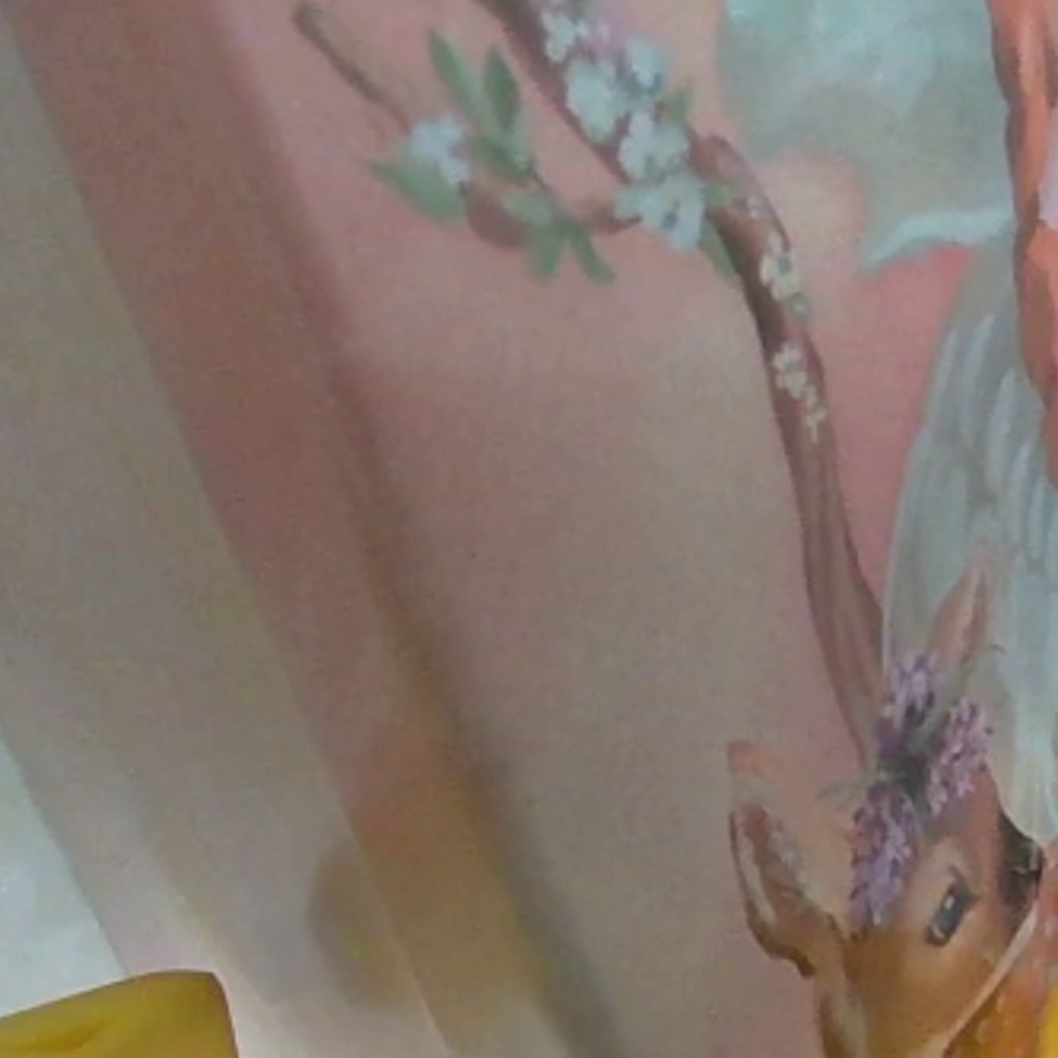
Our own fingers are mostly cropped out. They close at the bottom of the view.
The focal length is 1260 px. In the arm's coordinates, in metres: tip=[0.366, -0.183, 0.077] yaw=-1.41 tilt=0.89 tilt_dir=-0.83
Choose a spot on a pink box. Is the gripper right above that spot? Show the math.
Pink box: pixel (579, 611)
Going straight down, the gripper lands at: (631, 1044)
Offset right in the image ≈ -0.026 m
Offset up in the image ≈ 0.034 m
Image right, in the arm's axes = (cos(yaw), sin(yaw)) = (cos(-1.41), sin(-1.41)) = (0.160, -0.987)
Image up, in the arm's axes = (-sin(yaw), cos(yaw)) = (0.987, 0.160)
Move = offset right · image right + offset up · image up = -0.026 · (0.160, -0.987) + 0.034 · (0.987, 0.160) = (0.029, 0.031) m
New position = tip + move = (0.366, -0.183) + (0.029, 0.031) = (0.395, -0.152) m
Distance to move = √(0.029² + 0.031²) = 0.042 m
Lined up (within 0.02 m)? 0.042 ≥ 0.02, so no
